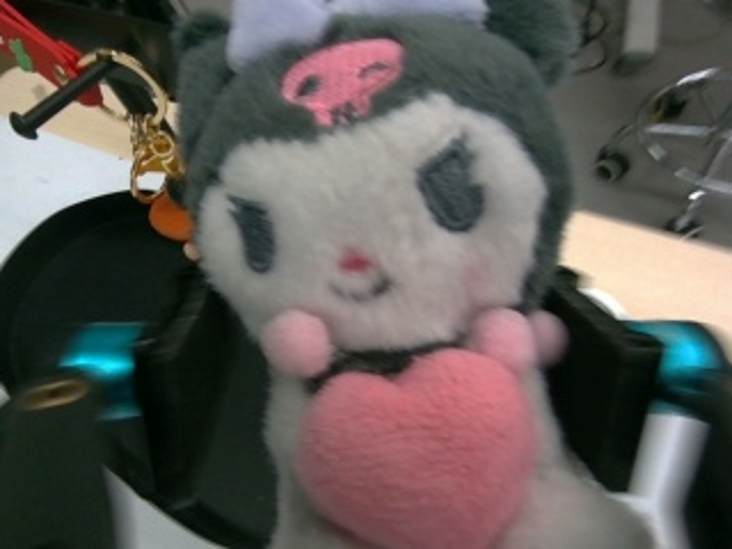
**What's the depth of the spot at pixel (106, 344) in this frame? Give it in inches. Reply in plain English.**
Estimated at 2.9 in.

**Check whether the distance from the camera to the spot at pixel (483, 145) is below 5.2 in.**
Yep.

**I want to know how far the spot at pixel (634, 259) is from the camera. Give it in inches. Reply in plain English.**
12.6 in.

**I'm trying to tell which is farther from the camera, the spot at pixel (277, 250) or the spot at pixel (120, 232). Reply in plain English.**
The spot at pixel (120, 232) lies farther out.

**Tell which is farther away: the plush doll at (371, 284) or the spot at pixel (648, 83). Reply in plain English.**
The spot at pixel (648, 83) is deeper.

